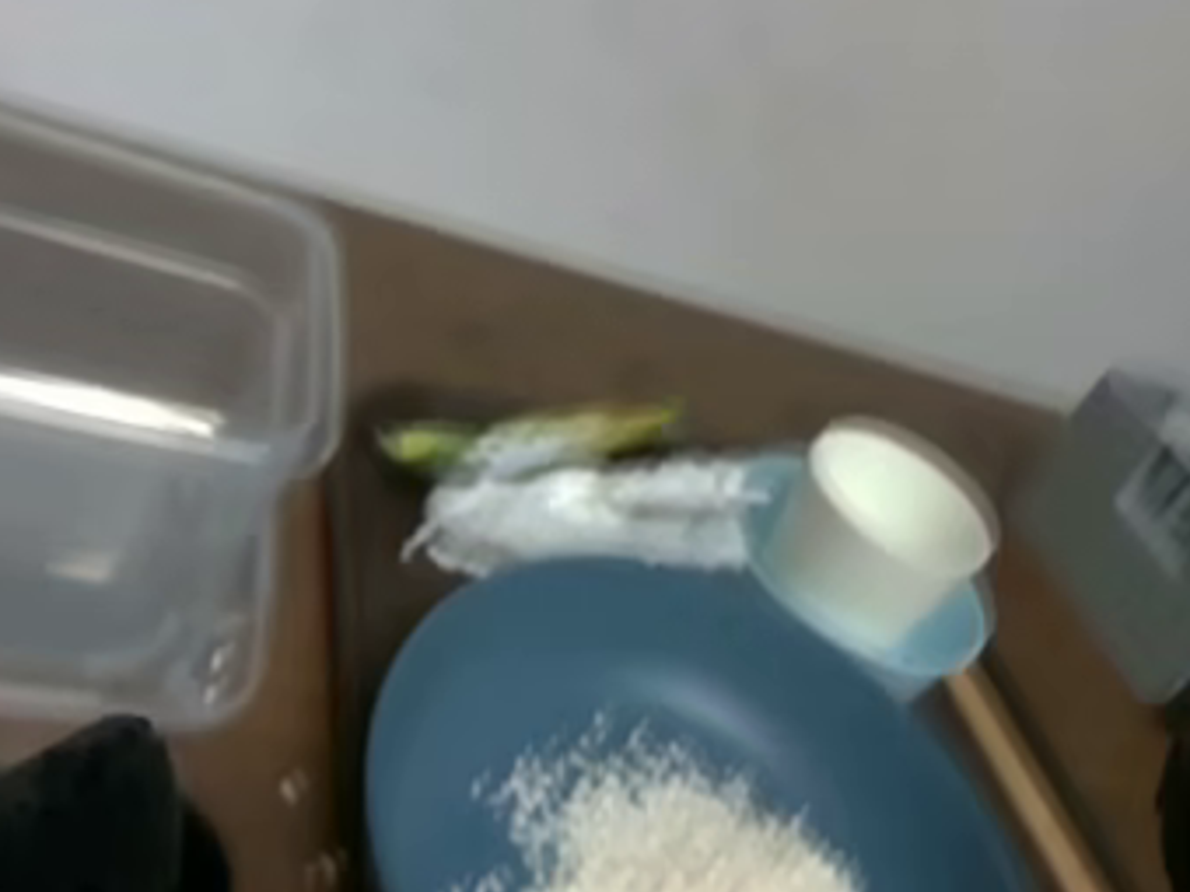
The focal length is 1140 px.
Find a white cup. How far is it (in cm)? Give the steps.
Location: (845, 561)
Edge pixels: (803, 477), (946, 590)
Apparent span = √((946 - 803)² + (590 - 477)²) = 182 px
Physical span ≈ 6.4 cm
Depth = focal length · physical span / apparent span = 1140 · 6.4 / 182 = 40.1 cm
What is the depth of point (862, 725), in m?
0.388
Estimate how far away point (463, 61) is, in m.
0.588
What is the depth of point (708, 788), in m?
0.381
